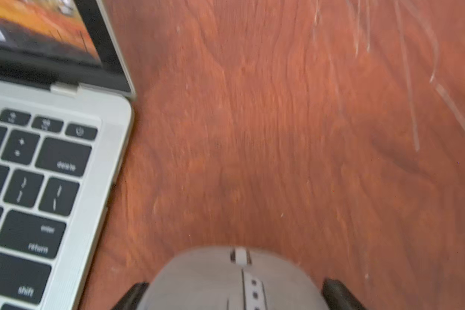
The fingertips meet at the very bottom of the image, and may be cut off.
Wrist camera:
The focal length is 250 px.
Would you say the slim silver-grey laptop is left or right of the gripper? left
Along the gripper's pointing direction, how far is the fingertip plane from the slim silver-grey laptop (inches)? 3.0 inches
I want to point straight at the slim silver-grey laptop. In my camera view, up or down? up
